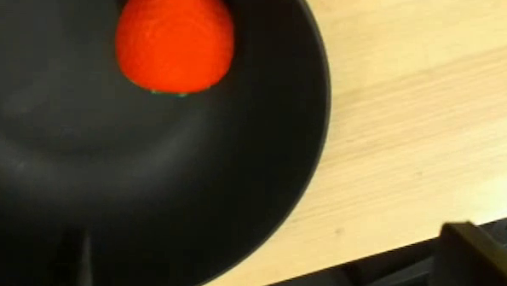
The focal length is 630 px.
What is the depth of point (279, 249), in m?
0.363
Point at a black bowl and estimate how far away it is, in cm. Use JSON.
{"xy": [8, 146], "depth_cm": 28.3}
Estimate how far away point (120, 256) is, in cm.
28.9
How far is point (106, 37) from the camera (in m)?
0.262
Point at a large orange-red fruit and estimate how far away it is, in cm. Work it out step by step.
Location: (175, 29)
Edge pixels: (117, 33), (233, 33)
Size in the image = 233 − 117 = 116 px
Actual size ≈ 4.3 cm
Depth = focal length × actual size ÷ size in the image = 630 × 4.3 ÷ 116 = 23.4 cm
